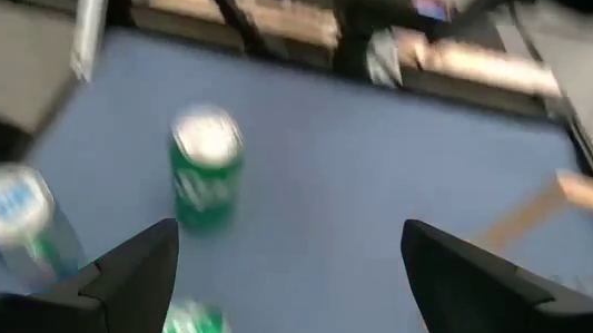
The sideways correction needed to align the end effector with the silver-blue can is six inches left.
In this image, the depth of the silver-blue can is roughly eight inches.
